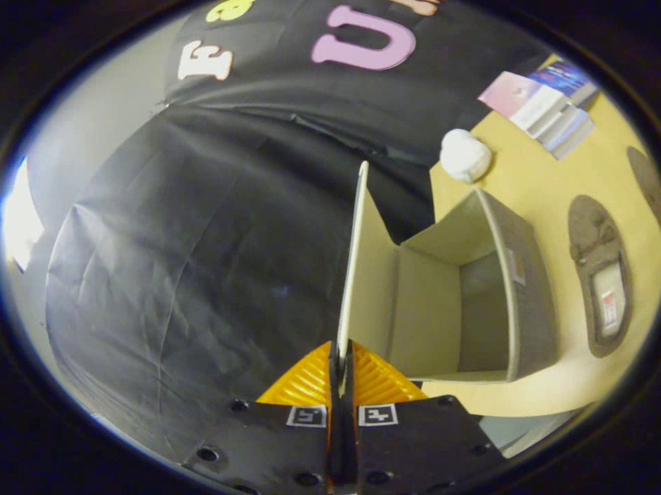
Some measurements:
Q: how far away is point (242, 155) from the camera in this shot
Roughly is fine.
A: 68 centimetres
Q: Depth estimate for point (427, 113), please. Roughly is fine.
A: 63 centimetres
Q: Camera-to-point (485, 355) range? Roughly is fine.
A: 29 centimetres
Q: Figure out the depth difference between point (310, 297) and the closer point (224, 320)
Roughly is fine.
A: 9 centimetres
